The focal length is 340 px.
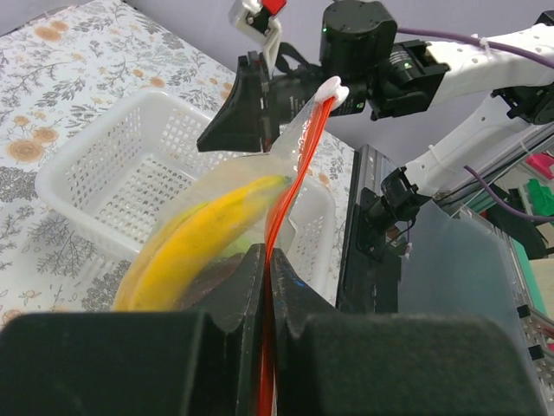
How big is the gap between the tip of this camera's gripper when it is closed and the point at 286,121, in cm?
27.1

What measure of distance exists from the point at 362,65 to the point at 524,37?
8.70 inches

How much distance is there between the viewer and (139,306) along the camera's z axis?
144 mm

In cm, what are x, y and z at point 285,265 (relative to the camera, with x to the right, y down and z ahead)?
(0.5, 1.8, 11.4)

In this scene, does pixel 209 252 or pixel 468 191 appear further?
pixel 468 191

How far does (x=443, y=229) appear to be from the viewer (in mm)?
889

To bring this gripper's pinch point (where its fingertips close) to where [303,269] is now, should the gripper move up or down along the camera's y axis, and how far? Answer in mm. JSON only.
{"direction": "down", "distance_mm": 67}

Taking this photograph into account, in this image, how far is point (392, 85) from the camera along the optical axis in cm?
37.5

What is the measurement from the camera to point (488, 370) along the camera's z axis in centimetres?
3.0

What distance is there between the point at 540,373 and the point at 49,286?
3.002ft

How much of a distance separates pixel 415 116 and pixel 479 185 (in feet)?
0.84

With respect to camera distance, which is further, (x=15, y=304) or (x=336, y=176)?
(x=336, y=176)

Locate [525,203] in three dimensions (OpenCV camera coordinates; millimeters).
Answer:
(1669, -52, 2188)

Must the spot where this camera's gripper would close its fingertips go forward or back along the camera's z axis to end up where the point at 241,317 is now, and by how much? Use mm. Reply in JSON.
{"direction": "back", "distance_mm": 78}

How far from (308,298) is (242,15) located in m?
0.31

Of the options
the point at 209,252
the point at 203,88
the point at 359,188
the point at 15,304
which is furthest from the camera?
the point at 359,188

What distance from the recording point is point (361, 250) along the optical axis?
0.68 meters

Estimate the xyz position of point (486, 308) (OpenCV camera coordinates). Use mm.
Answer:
(498, 223, 774)

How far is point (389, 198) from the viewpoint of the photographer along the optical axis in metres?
0.67

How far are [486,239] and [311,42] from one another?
0.74m

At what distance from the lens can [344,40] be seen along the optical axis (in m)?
0.32

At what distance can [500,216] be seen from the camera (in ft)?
4.74

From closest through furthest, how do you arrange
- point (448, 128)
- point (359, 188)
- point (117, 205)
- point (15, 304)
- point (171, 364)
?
point (171, 364) → point (15, 304) → point (117, 205) → point (359, 188) → point (448, 128)

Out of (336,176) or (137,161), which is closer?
(137,161)

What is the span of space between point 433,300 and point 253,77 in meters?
0.59

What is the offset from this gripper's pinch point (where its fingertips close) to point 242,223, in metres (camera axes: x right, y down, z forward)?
(-0.010, -0.013, -0.002)

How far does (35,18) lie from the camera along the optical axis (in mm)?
626
